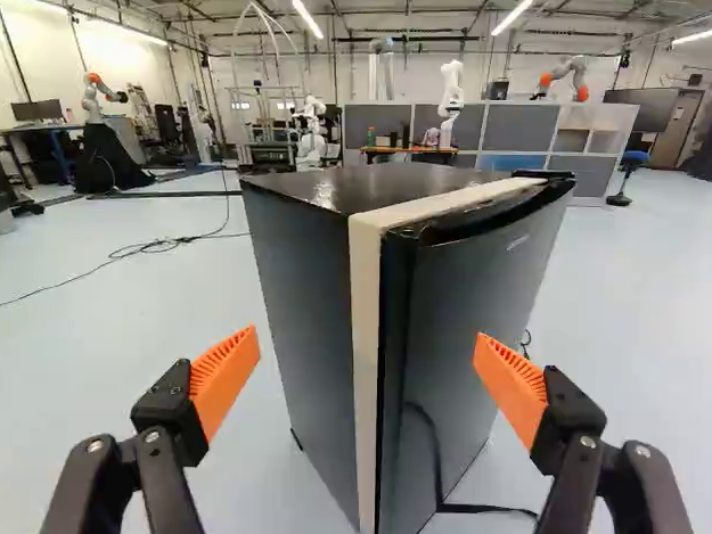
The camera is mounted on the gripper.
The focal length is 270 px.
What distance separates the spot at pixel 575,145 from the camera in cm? 323 cm
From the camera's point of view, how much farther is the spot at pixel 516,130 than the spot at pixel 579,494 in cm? 320 cm
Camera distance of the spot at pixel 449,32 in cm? 681 cm
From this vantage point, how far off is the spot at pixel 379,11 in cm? 675 cm
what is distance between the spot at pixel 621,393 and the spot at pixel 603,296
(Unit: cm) 86 cm
